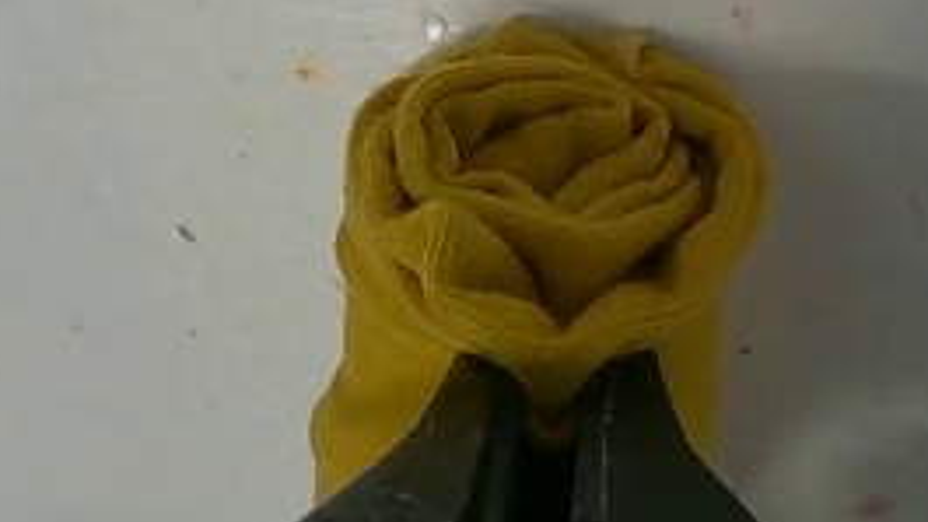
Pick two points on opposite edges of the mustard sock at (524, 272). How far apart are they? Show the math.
True size: about 4.3 cm
Opposite edges: (339, 248), (721, 298)
Apparent size = sqrt((721 - 339)^2 + (298 - 248)^2) = 385 px
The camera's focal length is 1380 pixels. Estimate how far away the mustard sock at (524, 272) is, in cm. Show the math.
Depth = focal length * true size / apparent size = 1380 * 4.3 / 385 = 15.4 cm
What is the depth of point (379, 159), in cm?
14.5
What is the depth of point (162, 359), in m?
0.220
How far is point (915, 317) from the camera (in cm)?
15.8
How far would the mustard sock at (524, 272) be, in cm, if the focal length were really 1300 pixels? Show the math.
Depth = focal length * true size / apparent size = 1300 * 4.3 / 385 = 14.5 cm
